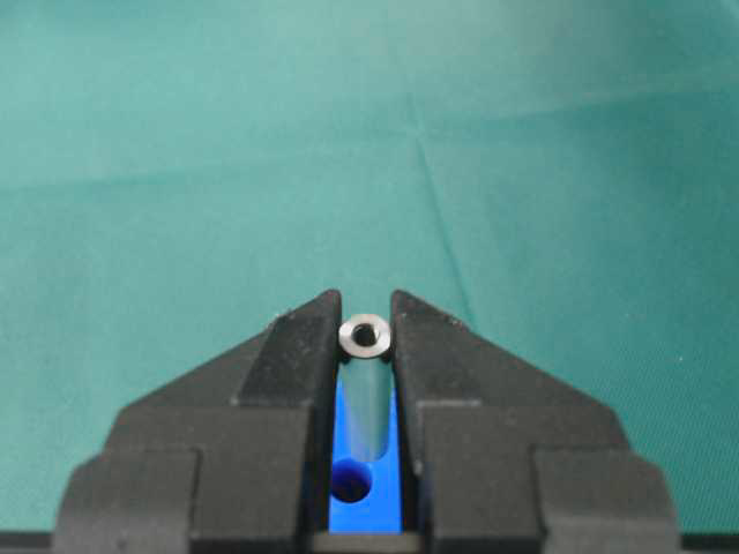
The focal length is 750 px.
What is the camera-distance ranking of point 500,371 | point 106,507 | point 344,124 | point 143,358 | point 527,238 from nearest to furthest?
point 106,507
point 500,371
point 143,358
point 527,238
point 344,124

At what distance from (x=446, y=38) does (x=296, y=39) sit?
80 millimetres

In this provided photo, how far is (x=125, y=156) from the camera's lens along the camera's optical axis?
0.353 m

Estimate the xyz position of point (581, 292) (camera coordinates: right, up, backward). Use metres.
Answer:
(0.090, -0.002, -0.312)

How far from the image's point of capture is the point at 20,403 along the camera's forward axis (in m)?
0.282

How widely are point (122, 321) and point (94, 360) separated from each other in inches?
0.77

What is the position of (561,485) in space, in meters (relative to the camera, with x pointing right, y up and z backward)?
(0.021, -0.021, -0.080)

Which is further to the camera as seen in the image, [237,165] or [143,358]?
[237,165]

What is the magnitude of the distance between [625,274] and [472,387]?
0.773ft

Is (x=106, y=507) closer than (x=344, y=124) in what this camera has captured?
Yes

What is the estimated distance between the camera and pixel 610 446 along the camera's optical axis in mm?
86

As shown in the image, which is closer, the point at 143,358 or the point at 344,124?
the point at 143,358

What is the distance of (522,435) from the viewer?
0.089 m

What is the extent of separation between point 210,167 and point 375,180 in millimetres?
77

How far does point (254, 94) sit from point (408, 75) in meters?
0.079

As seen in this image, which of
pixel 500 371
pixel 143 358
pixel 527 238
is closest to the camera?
pixel 500 371

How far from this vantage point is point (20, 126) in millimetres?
363

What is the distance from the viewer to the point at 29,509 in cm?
26.0

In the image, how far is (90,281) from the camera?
0.314 m

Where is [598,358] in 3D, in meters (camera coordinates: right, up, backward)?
(0.092, -0.028, -0.294)

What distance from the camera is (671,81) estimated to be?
1.262 feet

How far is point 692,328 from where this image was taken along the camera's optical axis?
0.991ft

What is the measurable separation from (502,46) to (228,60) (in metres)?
0.145
